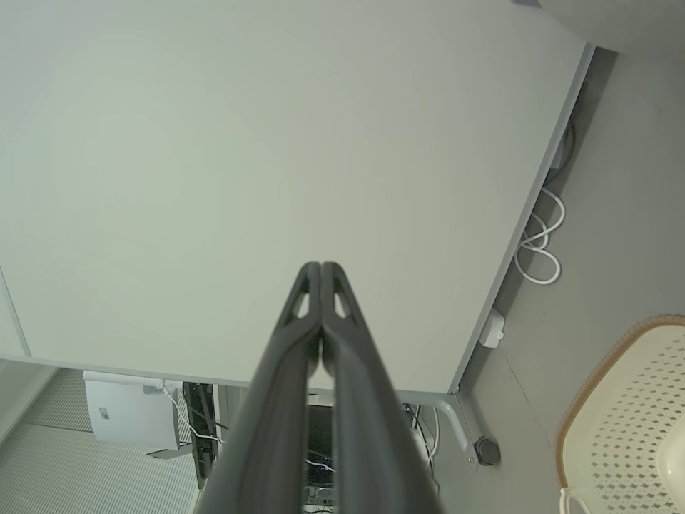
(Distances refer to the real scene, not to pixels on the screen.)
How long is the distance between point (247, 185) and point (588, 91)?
0.704 meters

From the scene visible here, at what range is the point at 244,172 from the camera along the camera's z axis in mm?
678

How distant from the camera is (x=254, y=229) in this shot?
2.427ft

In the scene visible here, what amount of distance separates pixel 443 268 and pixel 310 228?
0.318 metres

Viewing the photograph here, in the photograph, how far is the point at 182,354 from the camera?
0.906 meters

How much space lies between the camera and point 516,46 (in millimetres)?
597

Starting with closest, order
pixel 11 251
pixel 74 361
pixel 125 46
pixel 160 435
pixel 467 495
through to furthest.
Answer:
1. pixel 125 46
2. pixel 11 251
3. pixel 74 361
4. pixel 467 495
5. pixel 160 435

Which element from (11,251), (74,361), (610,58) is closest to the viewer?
(610,58)

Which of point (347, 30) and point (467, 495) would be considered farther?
point (467, 495)

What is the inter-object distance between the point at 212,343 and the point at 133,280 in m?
0.249

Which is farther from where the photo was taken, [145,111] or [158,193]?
[158,193]

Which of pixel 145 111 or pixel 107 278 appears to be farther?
pixel 107 278

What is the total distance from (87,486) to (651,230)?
2.782 m

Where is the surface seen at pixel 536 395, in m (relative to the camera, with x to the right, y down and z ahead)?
(0.418, 0.299, 0.768)

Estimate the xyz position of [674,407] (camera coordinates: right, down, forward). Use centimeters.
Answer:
(42.4, 19.3, 44.5)

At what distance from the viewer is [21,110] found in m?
0.592

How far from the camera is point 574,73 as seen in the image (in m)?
0.622

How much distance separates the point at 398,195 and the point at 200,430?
1.116m

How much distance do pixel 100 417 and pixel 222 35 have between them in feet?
4.153

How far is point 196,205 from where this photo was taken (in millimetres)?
707

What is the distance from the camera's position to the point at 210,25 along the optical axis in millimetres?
554

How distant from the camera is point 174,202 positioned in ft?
2.301

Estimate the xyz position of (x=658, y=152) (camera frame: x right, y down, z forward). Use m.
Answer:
(0.488, -0.161, 0.540)
